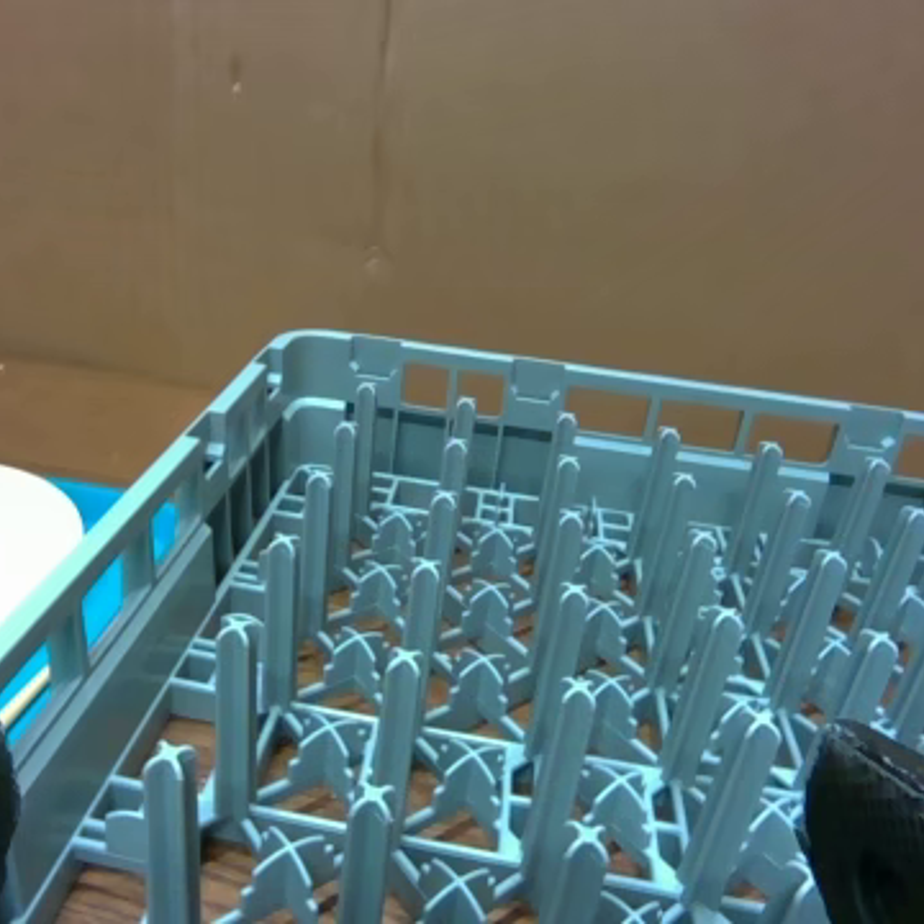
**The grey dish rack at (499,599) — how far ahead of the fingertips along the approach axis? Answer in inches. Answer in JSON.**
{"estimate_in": 9.8}

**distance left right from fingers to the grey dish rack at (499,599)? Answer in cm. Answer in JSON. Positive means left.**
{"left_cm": -4.0}

